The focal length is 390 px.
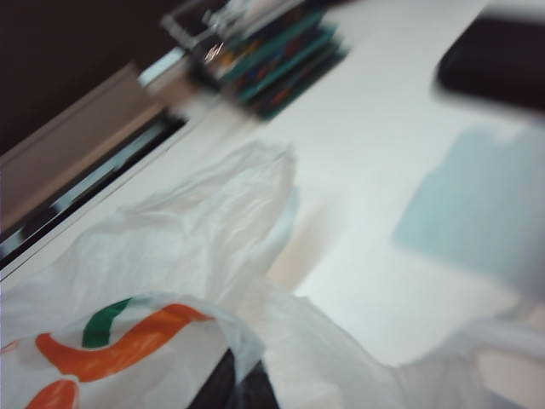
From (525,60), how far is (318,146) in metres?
0.227

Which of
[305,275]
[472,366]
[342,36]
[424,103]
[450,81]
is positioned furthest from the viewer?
[342,36]

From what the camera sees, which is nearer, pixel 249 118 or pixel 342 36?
pixel 249 118

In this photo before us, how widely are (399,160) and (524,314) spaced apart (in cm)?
14.8

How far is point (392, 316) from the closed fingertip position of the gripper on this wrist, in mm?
180

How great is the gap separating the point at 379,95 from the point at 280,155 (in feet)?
0.382

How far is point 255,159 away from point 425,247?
0.175m

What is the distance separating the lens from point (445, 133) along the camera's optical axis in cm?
32.8

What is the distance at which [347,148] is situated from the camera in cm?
35.4

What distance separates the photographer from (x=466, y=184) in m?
0.293

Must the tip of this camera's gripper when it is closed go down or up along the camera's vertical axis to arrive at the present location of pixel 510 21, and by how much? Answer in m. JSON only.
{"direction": "up", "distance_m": 0.117}

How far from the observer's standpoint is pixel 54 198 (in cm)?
45.7

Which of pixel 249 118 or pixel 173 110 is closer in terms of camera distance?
pixel 249 118

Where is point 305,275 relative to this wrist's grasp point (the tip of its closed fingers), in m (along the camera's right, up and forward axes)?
(0.028, -0.014, 0.193)

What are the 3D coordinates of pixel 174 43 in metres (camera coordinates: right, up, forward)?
(-0.146, 0.227, 0.542)

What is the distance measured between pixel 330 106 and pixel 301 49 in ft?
0.261

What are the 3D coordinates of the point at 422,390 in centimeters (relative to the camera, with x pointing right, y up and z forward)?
(8.1, -10.4, 21.9)

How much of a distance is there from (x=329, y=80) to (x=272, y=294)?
0.839 feet

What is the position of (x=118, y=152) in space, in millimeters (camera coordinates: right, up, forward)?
(-197, 65, 474)

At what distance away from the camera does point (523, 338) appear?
0.220m

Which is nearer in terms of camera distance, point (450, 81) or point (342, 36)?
point (450, 81)

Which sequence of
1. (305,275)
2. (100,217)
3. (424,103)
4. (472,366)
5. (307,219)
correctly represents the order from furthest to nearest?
(100,217), (424,103), (307,219), (305,275), (472,366)

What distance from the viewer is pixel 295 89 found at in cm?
43.4

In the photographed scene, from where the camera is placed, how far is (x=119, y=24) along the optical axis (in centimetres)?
48.2

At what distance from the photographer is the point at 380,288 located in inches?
10.43

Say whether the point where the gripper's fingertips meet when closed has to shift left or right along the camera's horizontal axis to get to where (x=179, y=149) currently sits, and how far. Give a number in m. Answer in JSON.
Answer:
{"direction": "left", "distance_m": 0.104}

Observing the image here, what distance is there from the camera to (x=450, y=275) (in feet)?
0.838
